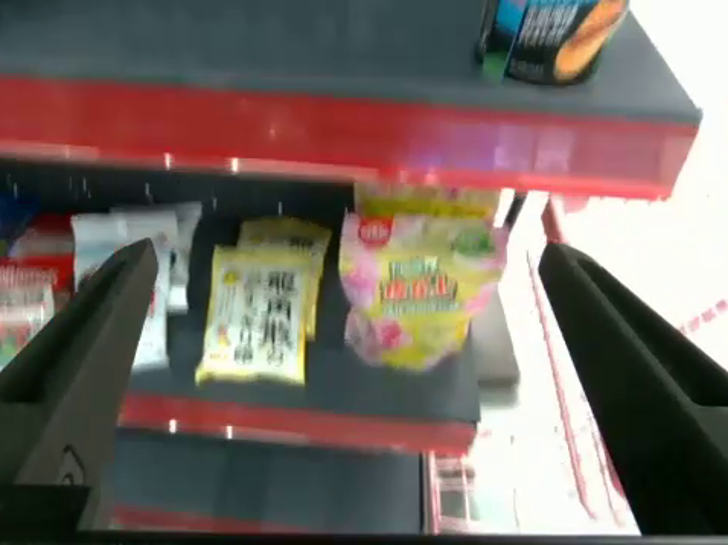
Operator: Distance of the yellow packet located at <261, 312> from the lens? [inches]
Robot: 25 in
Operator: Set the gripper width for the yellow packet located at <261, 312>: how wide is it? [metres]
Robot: 0.12 m
